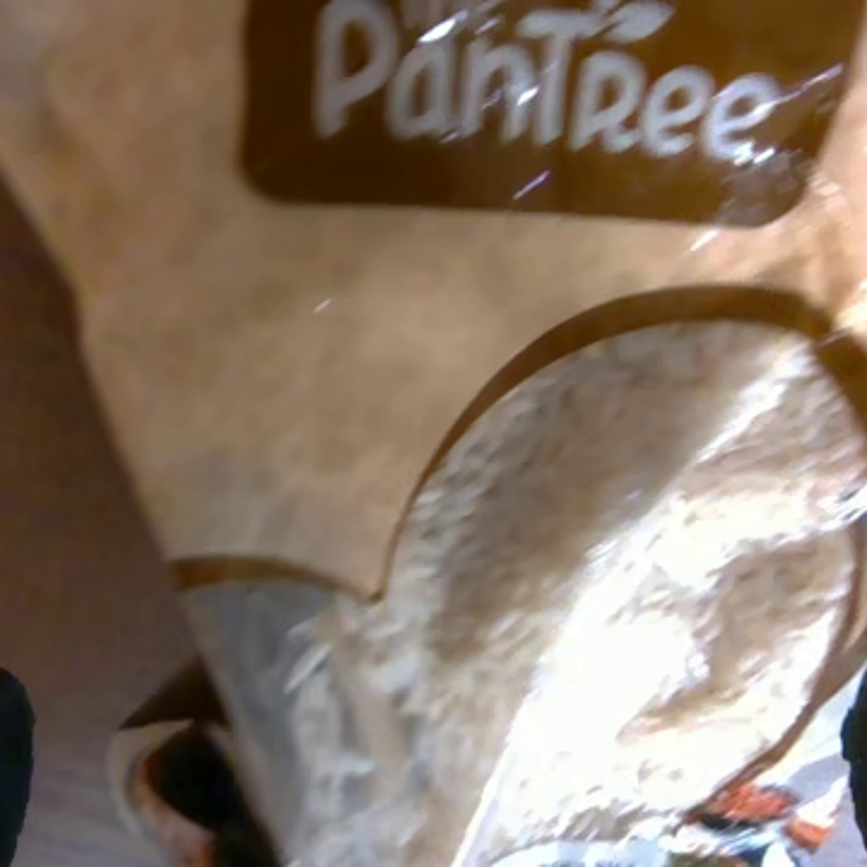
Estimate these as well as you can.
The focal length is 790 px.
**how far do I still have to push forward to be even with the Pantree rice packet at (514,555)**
1.6 centimeters

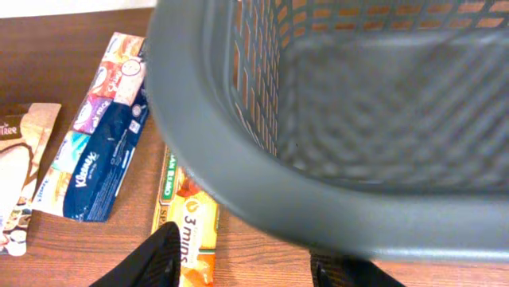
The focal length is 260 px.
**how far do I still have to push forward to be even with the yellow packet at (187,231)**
15.3 centimeters

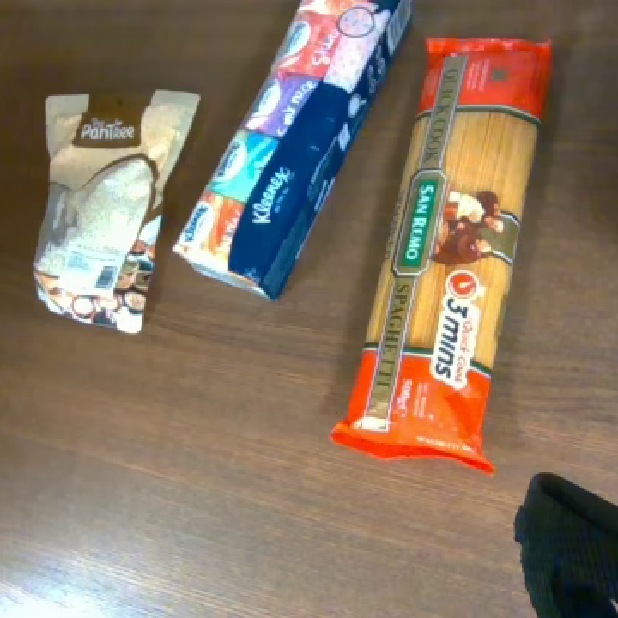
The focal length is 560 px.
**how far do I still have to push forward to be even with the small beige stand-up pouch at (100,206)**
39.5 centimeters

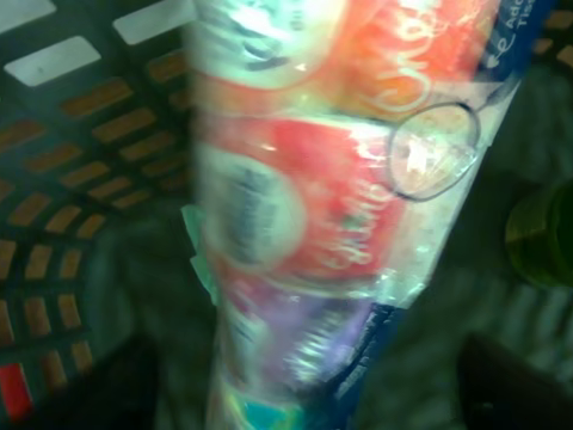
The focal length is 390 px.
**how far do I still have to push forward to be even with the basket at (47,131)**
8.1 centimeters

